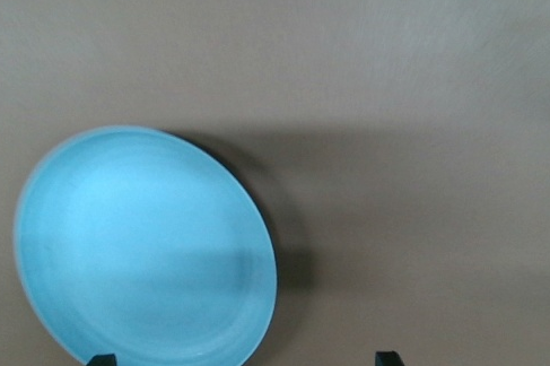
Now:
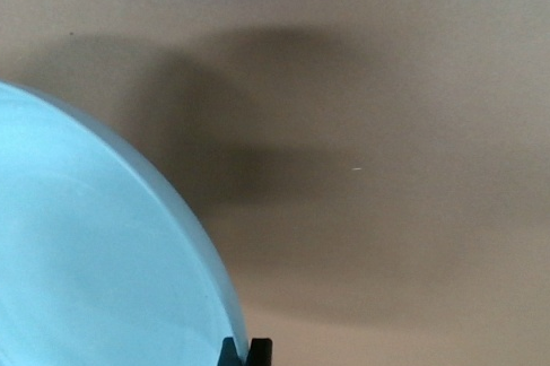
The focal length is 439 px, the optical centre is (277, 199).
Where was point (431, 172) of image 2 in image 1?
[33, 129]
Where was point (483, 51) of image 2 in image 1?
[41, 37]
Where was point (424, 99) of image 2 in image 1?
[16, 72]
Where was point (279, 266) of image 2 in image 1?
out of view
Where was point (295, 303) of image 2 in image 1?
out of view
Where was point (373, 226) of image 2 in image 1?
[6, 179]
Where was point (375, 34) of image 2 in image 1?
out of view
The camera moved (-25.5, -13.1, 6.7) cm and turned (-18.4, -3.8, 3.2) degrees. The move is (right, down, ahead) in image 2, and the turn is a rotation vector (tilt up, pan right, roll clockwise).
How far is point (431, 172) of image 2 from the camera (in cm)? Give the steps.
Same point in image 1: (33, 129)
Lens distortion: small
Corrected for the turn = (33, 129) rotated by (18.4, 3.8, -3.2) degrees = (39, -9)
Parallax in x = 39 - 431 = -392 px
Pixels from centre = 39 - 277 = -238 px
Depth = (focal length · move right - pixels from centre · move ahead) / parallax = (439 · (-25.5) - (-238) · 6.7) / (-392) = (-11194.5 - (-1594.6)) / (-392) = -9599.9 / (-392) = 24.5 cm
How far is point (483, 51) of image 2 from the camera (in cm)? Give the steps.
Same point in image 1: (41, 37)
Lens distortion: small
Corrected for the turn = (41, 37) rotated by (18.4, 3.8, -3.2) degrees = (23, -125)
Parallax in x = 23 - 483 = -460 px
Pixels from centre = 23 - 277 = -254 px
Depth = (focal length · move right - pixels from centre · move ahead) / parallax = (439 · (-25.5) - (-254) · 6.7) / (-460) = (-11194.5 - (-1701.8)) / (-460) = -9492.7 / (-460) = 20.6 cm
